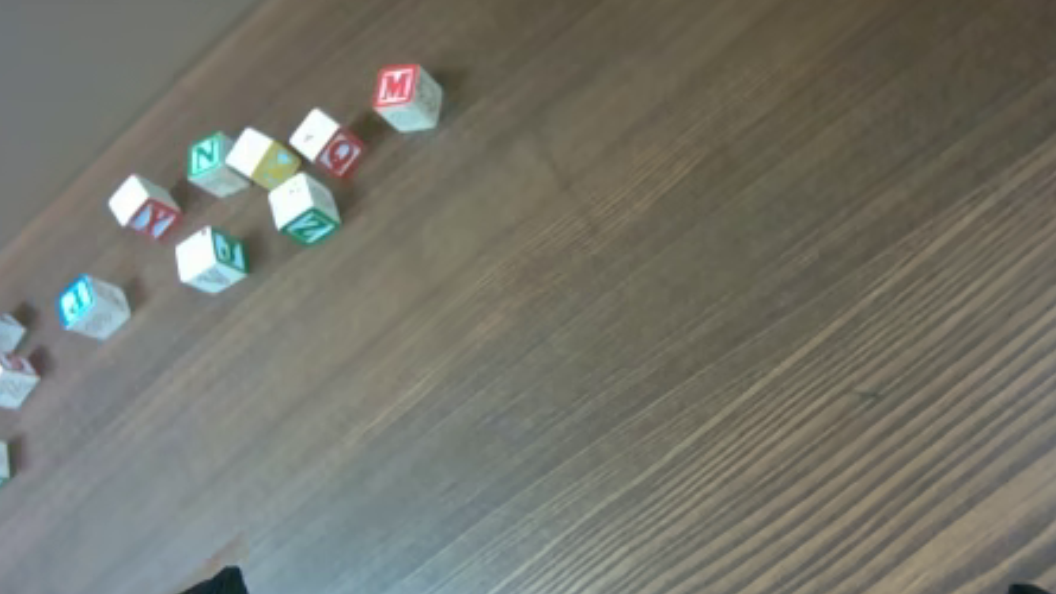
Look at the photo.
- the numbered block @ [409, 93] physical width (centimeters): 4
